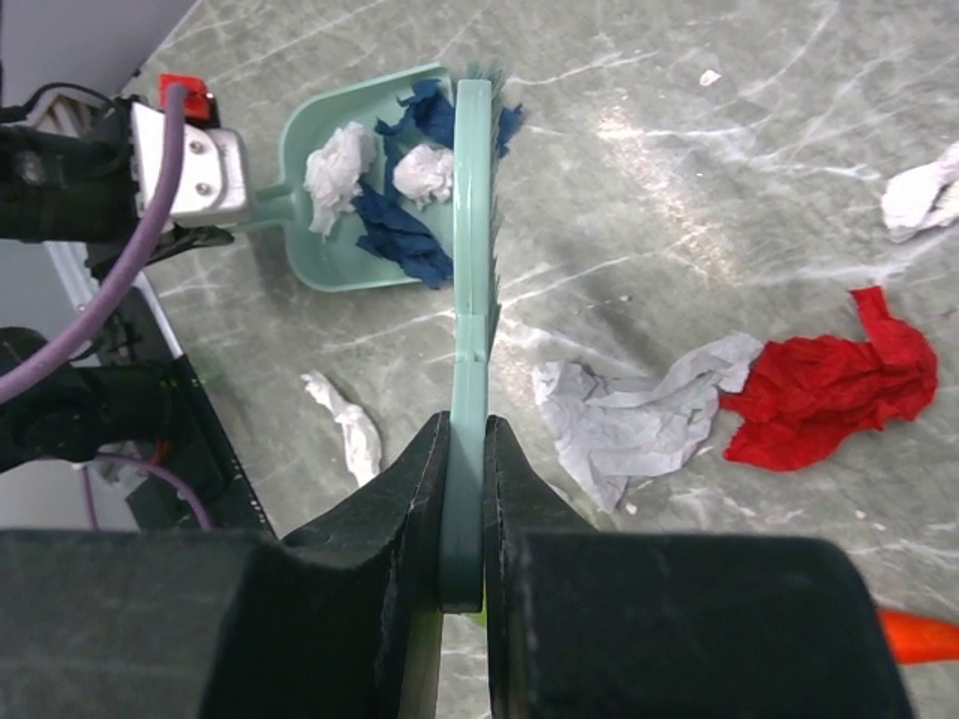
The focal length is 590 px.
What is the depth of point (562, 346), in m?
0.372
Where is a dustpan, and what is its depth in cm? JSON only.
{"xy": [331, 265], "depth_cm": 43.3}
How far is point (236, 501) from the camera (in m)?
0.472
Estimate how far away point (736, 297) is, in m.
0.335
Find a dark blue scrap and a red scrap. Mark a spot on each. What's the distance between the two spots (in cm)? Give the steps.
Dark blue scrap: pixel (397, 238), depth ≈ 40.4 cm
Red scrap: pixel (817, 390), depth ≈ 29.1 cm
Offset across the image ≈ 24.6 cm
Depth offset = 40.4 - 29.1 = 11.3 cm
Straight-line distance = sqrt(offset across the image^2 + depth offset^2) = sqrt(24.6^2 + 11.3^2) = 27.1 cm
